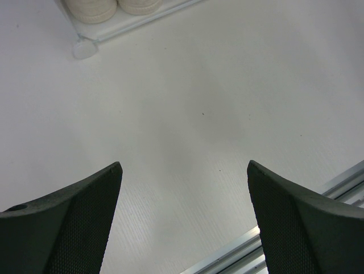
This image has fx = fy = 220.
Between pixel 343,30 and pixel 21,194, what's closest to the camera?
Pixel 21,194.
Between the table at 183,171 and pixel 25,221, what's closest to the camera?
Pixel 25,221.
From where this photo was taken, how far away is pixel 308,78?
41.0 cm.
